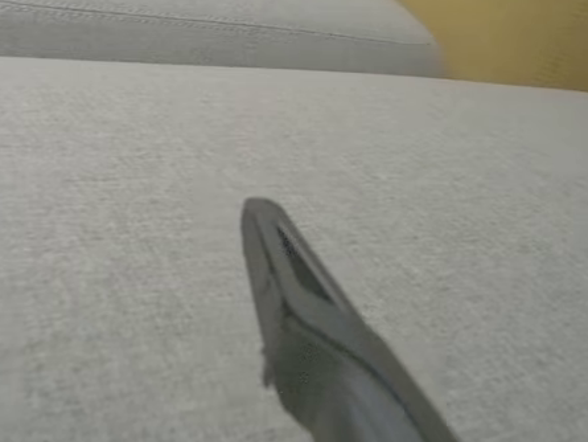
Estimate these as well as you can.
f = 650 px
Which is nearer to us in this shot, the spot at (69, 113) or the spot at (60, 281)?
spot at (60, 281)
How far back from the lens is the spot at (412, 164) (cm)? Leave out the unit.
26.5
For my depth test, please say which of the spot at (60, 277) and the spot at (576, 426) is the farther object.
spot at (576, 426)
How far back from the lens is the spot at (79, 234) (cm)? Leave out the unit.
15.9
Range to the spot at (576, 245) (cm)? Leave out the unit.
24.8
